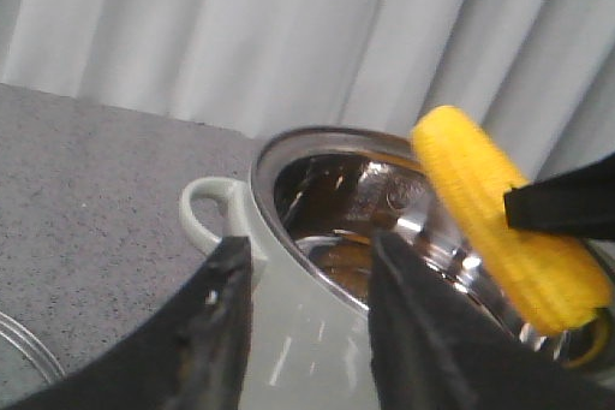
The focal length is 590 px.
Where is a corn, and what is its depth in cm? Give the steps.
Pixel: (551, 279)
Opposite edges: (427, 114), (584, 323)
Span in the image = √((584 - 427)² + (323 - 114)²) = 261 px
Actual span ≈ 14.9 cm
Distance = focal length × actual span / span in the image = 590 × 14.9 / 261 = 33.7 cm
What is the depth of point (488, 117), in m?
0.79
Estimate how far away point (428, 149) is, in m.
0.37
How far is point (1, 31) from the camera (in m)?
0.62
